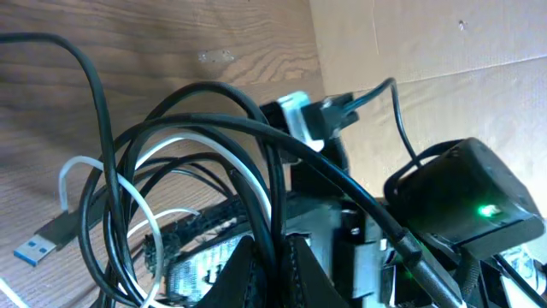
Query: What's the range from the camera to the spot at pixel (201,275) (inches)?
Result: 4.8 inches
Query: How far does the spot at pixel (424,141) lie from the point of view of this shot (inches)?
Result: 30.7 inches
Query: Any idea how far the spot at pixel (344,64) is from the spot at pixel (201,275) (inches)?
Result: 31.2 inches
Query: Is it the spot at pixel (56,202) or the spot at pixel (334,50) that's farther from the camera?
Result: The spot at pixel (334,50)
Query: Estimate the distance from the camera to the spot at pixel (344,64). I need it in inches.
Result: 31.8 inches
